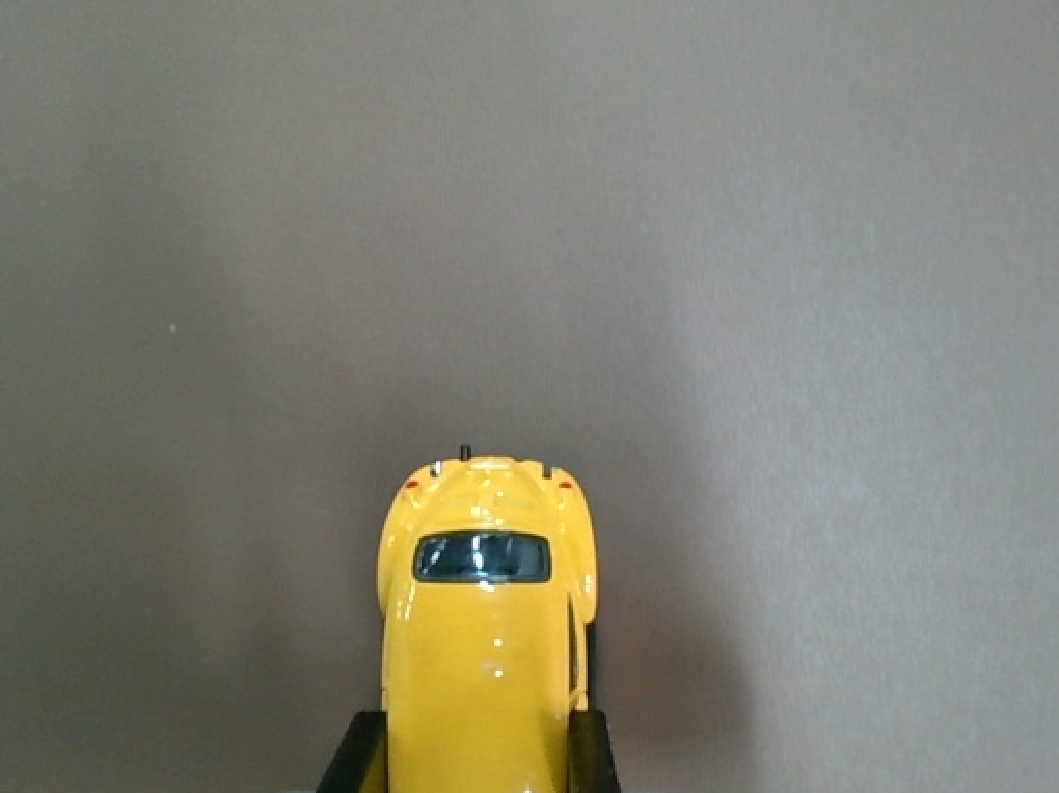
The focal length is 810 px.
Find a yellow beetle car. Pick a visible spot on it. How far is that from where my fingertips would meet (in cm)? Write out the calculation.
Where the fingertips would meet: at (477, 755), depth ≈ 16.4 cm
Yellow beetle car: at (486, 551), depth ≈ 15.0 cm
Ahead = object depth - fingertip depth = 15.0 - 16.4 = -1.4 cm
Right of the fingertips ≈ 0.3 cm
Down from the fingertips ≈ -4.4 cm
Total distance = √(ahead² + right² + down²) = √((-1.4)² + 0.3² + (-4.4)²) = 4.6 cm
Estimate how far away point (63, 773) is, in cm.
19.7
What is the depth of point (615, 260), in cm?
18.4
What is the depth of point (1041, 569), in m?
0.17
